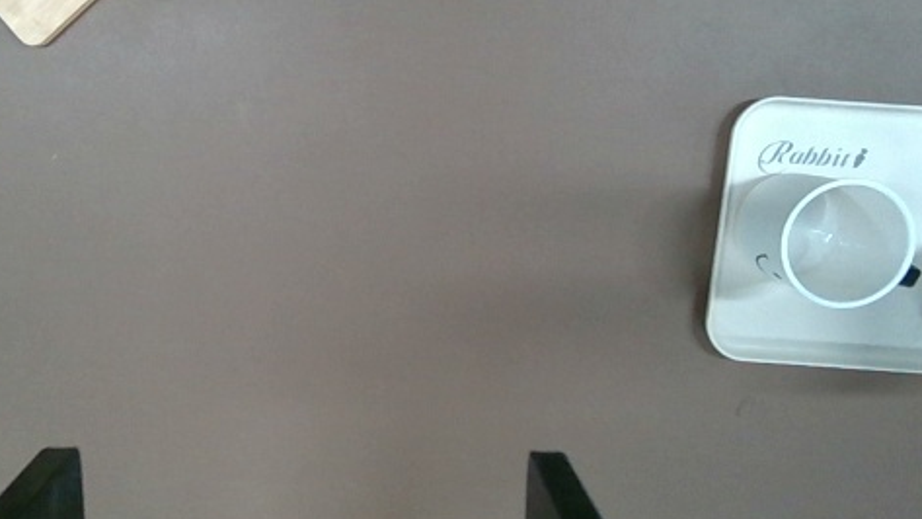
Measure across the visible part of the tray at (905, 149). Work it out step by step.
Actual size ~ 22.0 cm
Edges: (835, 365), (853, 102)
Apparent size = sqrt((853 - 835)**2 + (365 - 102)**2) = 264 px
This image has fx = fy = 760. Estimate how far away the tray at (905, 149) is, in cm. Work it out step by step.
Depth = focal length * actual size / apparent size = 760 * 22.0 / 264 = 63.3 cm
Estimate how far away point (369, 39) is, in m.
0.62
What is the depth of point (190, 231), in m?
0.64
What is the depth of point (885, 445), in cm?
65.0
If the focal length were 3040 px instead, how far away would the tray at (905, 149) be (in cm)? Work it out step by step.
Depth = focal length * actual size / apparent size = 3040 * 22.0 / 264 = 253.3 cm
